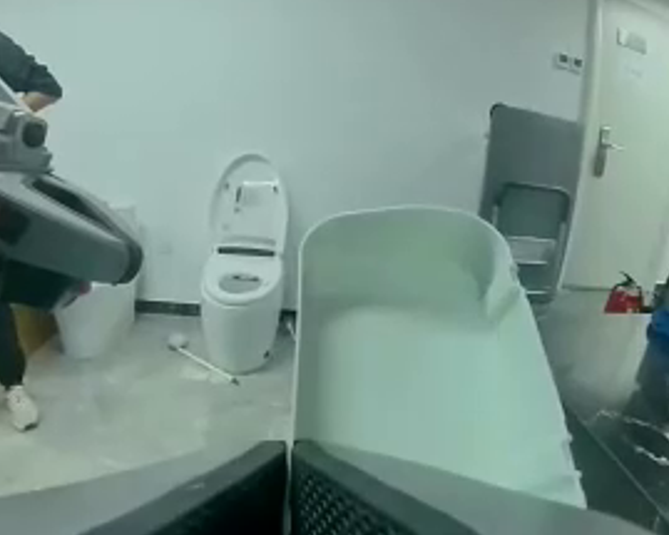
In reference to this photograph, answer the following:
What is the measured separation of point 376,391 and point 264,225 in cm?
188.3

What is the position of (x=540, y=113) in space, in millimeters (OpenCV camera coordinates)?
(1180, -858, 1922)

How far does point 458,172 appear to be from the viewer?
83.96 inches

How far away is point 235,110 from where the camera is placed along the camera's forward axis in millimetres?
1861

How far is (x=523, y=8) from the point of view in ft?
6.179

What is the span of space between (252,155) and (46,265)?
1.864 metres

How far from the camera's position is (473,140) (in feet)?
6.848

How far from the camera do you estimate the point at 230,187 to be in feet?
6.333

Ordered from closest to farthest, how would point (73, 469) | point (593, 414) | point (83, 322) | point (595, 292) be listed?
1. point (593, 414)
2. point (73, 469)
3. point (83, 322)
4. point (595, 292)

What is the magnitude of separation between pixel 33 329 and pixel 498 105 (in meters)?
2.702

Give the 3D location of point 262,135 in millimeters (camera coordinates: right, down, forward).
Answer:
(-380, -708, 1921)

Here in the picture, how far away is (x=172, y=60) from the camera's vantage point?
1732 millimetres

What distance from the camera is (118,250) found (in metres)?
0.185

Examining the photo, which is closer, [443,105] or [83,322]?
[83,322]

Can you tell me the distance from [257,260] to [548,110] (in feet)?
6.486

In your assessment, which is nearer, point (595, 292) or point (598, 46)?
point (598, 46)

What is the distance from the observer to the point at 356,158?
2025 millimetres
